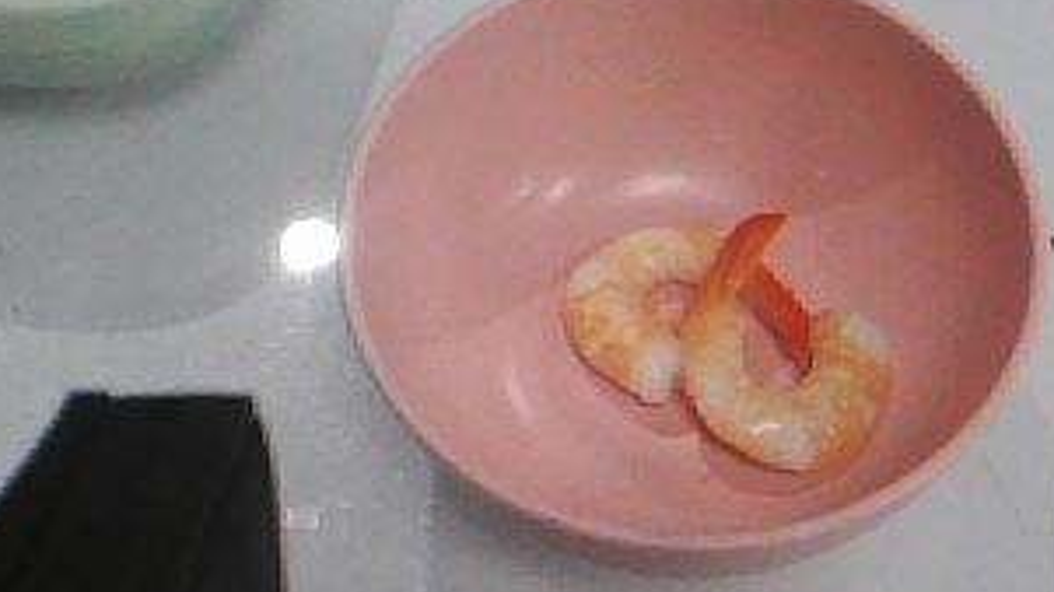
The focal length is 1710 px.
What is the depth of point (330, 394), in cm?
36.6
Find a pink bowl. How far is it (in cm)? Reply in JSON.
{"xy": [625, 96], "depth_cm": 37.5}
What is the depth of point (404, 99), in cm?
34.3
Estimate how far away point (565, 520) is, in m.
0.282
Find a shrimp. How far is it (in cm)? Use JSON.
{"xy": [618, 324], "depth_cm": 36.0}
